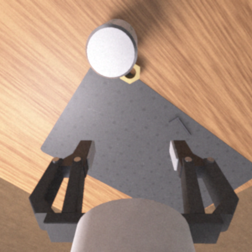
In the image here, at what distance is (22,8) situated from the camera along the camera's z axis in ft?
1.137

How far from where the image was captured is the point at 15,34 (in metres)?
0.370

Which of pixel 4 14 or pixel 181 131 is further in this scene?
pixel 181 131

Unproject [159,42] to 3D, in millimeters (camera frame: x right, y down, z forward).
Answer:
(63, -158, 365)

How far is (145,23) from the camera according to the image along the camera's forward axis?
0.350 metres

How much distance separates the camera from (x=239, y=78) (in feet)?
1.292

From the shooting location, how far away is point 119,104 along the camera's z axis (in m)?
0.434

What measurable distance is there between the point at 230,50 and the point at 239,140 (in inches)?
8.89

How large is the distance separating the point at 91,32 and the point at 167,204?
53.9cm

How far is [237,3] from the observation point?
327 millimetres

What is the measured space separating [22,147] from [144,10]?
440 millimetres

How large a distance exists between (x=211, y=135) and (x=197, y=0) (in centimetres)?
28.5

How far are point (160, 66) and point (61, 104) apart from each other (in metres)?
0.234

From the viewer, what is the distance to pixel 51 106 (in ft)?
1.470

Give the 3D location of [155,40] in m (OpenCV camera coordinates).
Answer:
(0.056, -0.160, 0.364)

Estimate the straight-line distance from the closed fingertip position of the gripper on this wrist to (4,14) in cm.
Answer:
36.8

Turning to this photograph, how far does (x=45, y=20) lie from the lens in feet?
1.164

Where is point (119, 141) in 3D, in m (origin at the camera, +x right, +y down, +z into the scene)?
(-0.018, 0.039, 0.488)

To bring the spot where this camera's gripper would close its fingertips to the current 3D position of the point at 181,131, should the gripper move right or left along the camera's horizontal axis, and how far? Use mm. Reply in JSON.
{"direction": "right", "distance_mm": 129}

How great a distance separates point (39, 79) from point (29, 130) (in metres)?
0.143

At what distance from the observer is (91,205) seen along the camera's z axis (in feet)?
2.077
